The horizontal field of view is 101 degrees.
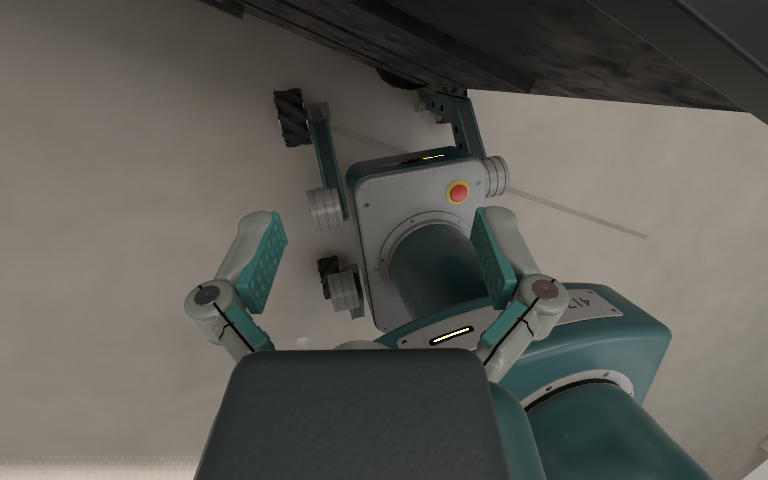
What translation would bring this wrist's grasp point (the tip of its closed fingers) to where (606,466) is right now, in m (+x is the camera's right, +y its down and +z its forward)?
(0.161, 0.168, 0.109)

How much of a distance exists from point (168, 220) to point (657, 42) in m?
1.11

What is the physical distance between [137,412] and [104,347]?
342 millimetres

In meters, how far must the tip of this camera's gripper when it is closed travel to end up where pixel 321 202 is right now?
0.52

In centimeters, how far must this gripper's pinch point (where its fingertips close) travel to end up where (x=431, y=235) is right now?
44.9

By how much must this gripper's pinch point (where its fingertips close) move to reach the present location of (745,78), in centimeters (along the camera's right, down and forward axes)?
(16.3, -6.5, 2.2)

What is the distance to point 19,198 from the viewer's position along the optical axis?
0.84 m

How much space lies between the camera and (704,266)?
1645 mm

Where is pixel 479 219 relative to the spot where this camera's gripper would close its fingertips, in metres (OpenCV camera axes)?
(0.036, -0.001, -0.009)

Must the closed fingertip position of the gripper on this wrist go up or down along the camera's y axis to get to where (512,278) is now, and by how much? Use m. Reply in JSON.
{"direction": "down", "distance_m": 0.017}

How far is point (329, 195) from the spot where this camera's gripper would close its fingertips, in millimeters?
521

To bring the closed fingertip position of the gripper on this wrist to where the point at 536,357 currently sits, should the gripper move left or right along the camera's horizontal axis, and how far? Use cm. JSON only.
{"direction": "right", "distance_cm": 12.5}

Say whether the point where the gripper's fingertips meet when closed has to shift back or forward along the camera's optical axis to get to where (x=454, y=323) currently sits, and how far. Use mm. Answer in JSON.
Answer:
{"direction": "forward", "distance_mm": 171}

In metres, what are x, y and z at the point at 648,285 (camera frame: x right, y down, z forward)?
(1.332, 0.229, 1.610)

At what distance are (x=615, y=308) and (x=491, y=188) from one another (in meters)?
0.42

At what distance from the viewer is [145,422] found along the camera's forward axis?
4.170ft

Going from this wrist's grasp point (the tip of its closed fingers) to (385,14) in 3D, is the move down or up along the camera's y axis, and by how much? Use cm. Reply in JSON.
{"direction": "up", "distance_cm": 23.2}

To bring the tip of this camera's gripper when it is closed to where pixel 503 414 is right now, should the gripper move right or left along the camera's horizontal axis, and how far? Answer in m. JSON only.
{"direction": "right", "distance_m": 0.022}

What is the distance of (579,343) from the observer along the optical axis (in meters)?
0.26

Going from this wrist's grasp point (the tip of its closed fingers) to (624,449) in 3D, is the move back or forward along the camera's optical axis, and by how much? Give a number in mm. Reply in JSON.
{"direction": "forward", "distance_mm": 112}
